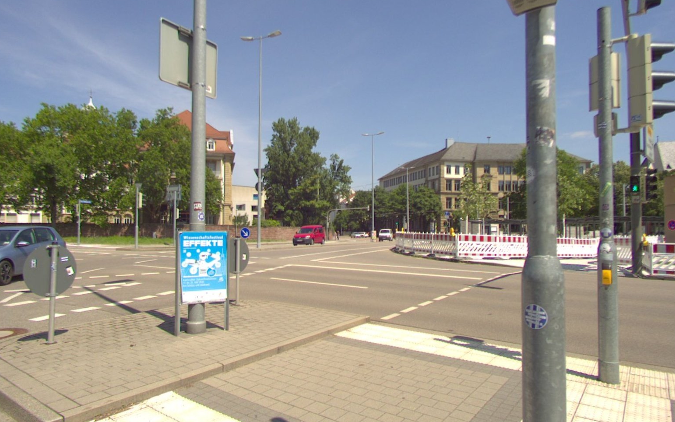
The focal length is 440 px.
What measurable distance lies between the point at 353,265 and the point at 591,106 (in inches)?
466

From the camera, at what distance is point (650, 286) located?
10.6 meters

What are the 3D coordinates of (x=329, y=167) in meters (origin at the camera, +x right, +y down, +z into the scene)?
(-1.57, -7.62, 79.16)

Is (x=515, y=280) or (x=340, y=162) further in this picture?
(x=340, y=162)

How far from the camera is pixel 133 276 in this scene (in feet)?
40.4

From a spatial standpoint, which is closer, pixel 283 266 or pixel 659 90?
pixel 659 90

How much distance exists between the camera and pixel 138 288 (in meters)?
10.2

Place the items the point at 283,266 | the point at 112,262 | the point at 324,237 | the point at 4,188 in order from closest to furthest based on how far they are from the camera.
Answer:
the point at 283,266, the point at 112,262, the point at 324,237, the point at 4,188

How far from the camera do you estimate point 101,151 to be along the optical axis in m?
61.6

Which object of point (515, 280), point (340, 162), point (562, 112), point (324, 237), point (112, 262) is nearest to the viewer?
point (562, 112)

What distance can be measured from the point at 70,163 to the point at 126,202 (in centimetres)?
1131

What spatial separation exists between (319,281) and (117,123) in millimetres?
60314

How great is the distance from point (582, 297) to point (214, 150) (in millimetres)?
75559

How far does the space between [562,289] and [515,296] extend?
1732 millimetres

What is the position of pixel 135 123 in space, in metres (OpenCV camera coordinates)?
(-29.99, -12.67, 62.66)

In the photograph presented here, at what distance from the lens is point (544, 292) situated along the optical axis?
9849 mm

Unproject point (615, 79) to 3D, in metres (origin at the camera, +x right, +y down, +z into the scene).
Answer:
(2.64, -1.22, 4.41)

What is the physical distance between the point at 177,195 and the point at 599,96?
36.1 m

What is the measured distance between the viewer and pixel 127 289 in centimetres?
1008

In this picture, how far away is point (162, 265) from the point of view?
51.5 feet

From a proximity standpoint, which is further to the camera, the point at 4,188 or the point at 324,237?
the point at 4,188

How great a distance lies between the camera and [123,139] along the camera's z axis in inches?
2310

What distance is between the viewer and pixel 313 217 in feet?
252
